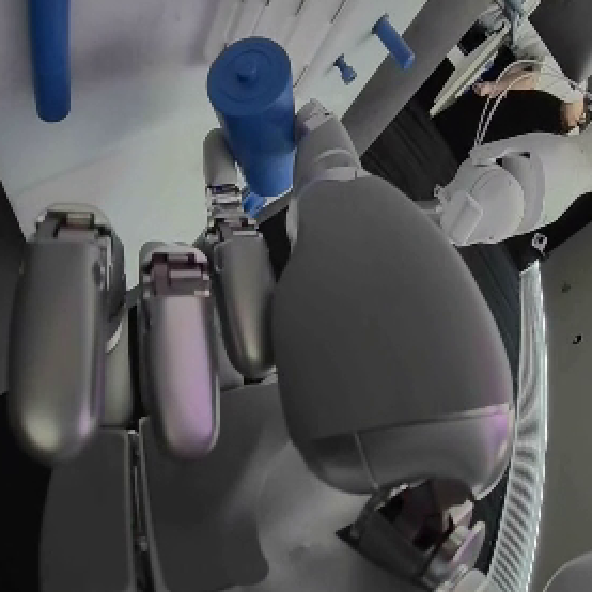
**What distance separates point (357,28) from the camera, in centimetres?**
18.9

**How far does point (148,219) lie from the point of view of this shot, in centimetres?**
22.6

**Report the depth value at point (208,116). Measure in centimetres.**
17.3

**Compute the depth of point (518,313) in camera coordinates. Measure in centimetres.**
224.7

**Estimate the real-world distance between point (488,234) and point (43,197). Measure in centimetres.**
45.0

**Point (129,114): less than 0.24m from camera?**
yes

